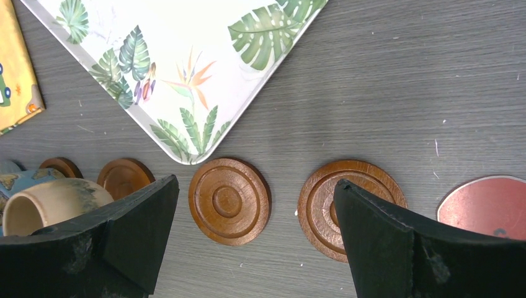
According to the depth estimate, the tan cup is 27.6 cm from the camera.
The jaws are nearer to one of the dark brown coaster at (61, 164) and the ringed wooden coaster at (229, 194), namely the ringed wooden coaster.
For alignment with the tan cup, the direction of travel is left.
